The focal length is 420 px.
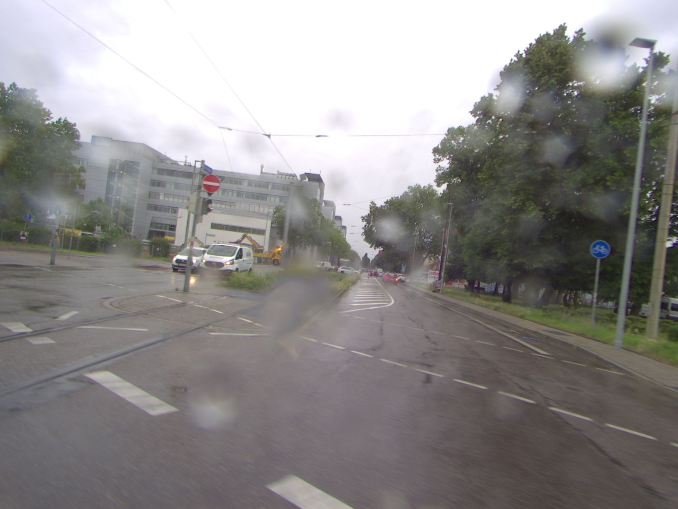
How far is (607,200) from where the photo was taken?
1257 inches

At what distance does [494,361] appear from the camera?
27.4ft

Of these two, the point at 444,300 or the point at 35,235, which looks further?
the point at 35,235

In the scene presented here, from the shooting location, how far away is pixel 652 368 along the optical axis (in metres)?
9.53

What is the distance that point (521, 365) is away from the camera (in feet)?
27.2

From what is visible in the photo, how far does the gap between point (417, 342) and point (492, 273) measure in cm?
2846

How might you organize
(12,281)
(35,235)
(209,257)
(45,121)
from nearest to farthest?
(12,281) → (209,257) → (35,235) → (45,121)

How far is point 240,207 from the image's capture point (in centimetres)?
1462

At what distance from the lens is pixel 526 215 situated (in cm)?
2973

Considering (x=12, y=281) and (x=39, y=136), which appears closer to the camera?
(x=12, y=281)

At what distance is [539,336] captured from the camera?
14.2m

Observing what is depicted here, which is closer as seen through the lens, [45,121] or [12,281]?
[12,281]

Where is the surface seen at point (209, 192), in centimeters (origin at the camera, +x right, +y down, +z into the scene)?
(-431, -199, 1431)

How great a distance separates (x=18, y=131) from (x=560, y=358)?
59.3 m

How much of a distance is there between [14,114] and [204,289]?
40620 millimetres

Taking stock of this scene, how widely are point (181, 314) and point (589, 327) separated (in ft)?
48.6

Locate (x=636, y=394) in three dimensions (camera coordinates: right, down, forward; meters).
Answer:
(5.24, 2.38, 7.06)

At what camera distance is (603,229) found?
31.0 meters

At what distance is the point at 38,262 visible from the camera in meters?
21.8

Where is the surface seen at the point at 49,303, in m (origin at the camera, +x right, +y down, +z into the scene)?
(-5.88, 0.97, 8.79)

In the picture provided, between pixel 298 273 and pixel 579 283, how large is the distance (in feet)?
78.2

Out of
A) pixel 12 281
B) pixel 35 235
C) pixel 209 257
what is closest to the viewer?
pixel 12 281

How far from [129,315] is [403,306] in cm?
1347
